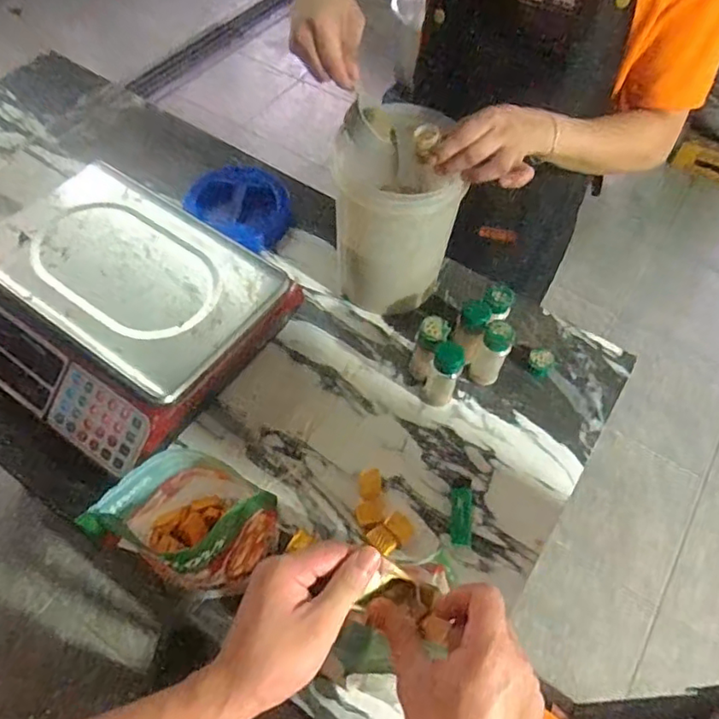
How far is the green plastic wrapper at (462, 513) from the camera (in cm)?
67.4
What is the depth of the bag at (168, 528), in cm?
53.9
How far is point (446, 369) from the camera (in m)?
0.701
